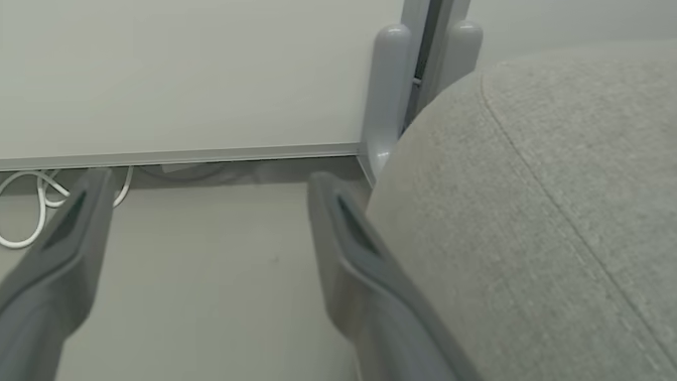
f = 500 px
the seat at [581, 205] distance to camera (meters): 0.212
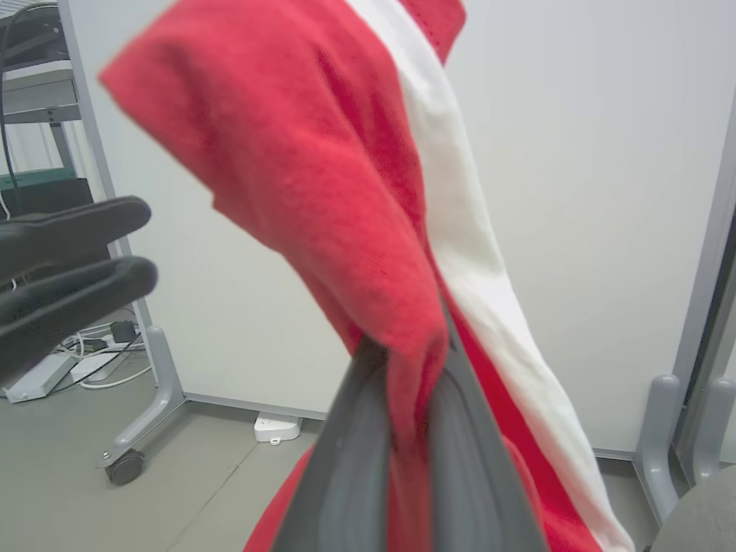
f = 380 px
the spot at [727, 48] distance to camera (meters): 0.364
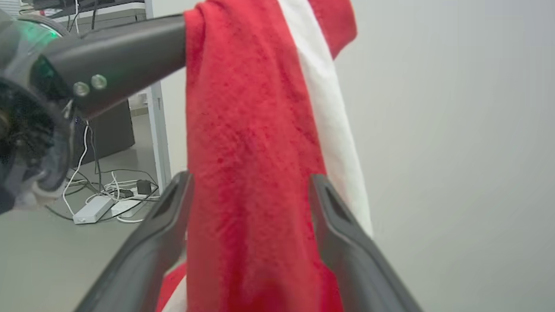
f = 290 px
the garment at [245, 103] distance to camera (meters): 0.103
